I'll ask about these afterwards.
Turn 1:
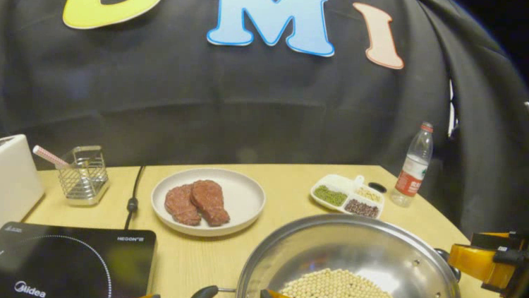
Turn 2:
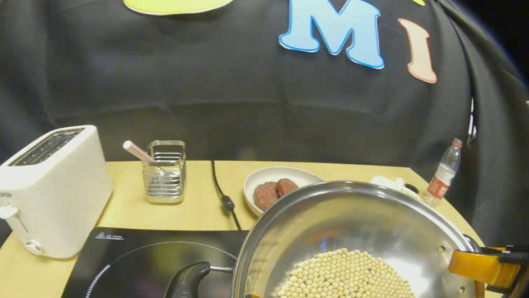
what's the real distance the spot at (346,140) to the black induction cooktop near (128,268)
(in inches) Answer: 27.7
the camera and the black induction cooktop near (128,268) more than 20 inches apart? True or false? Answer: False.
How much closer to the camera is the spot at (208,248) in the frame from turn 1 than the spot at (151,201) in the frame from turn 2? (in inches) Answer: 4.0
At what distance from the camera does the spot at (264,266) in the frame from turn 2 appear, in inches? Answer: 6.9
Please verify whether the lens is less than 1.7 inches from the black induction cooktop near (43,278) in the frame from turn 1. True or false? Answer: False.
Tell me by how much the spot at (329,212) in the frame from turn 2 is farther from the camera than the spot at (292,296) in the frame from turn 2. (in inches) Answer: 2.7
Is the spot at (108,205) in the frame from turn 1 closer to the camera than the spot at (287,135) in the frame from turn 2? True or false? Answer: True.
